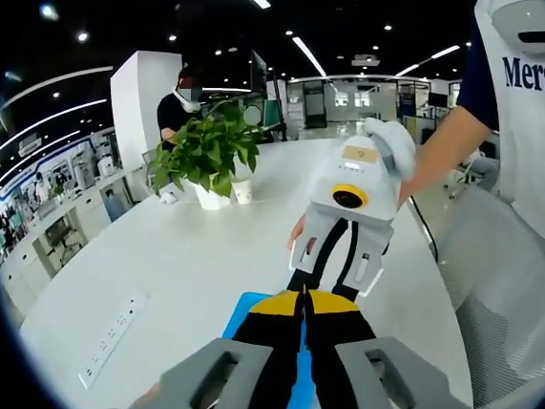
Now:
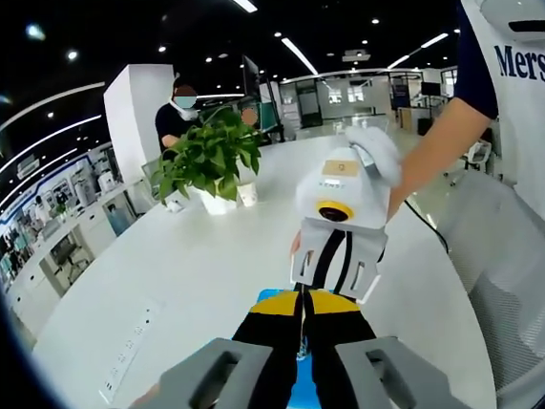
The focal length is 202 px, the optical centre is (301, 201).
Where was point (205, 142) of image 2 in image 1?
[203, 136]
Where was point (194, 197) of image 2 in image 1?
[188, 190]
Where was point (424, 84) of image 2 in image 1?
[431, 95]
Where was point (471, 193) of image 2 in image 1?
[470, 208]
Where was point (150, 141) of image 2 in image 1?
[152, 130]
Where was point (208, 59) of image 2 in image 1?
[217, 52]
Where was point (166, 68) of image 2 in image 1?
[175, 57]
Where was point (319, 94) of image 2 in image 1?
[325, 96]
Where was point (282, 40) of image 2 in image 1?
[293, 39]
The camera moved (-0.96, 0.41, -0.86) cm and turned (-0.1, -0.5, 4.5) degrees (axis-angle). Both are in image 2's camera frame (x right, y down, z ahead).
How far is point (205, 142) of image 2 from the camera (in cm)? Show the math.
Same point in image 1: (203, 136)
Lens distortion: too large to triangulate
Estimated depth ≈ 53.1 cm
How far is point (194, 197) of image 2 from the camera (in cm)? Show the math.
Same point in image 1: (188, 190)
Lens distortion: too large to triangulate
Estimated depth ≈ 87.8 cm
